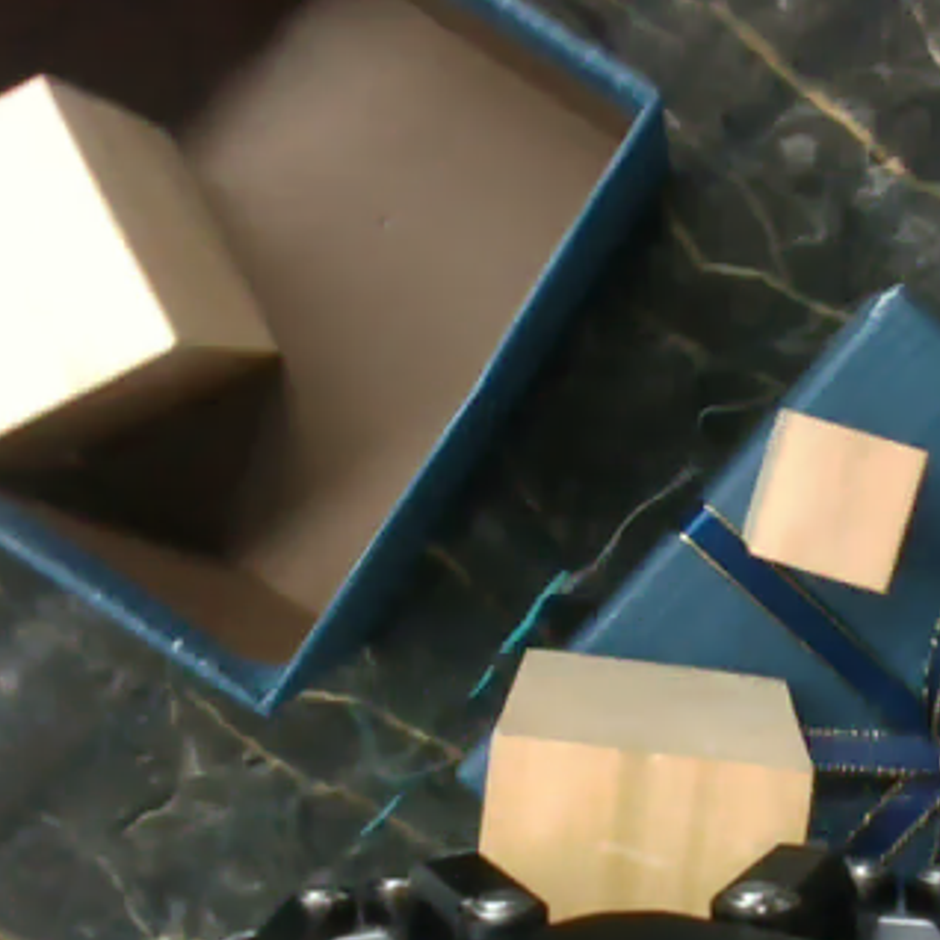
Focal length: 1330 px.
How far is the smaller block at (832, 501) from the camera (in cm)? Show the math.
Real size: about 3.1 cm
Opposite edges: (757, 479), (907, 524)
Size in pixels = sqrt((907 - 757)^2 + (524 - 479)^2) = 157 px
Depth = focal length * real size / size in pixels = 1330 * 3.1 / 157 = 26.3 cm
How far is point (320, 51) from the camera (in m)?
0.323
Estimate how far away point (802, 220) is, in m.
0.324
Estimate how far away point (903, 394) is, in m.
0.293
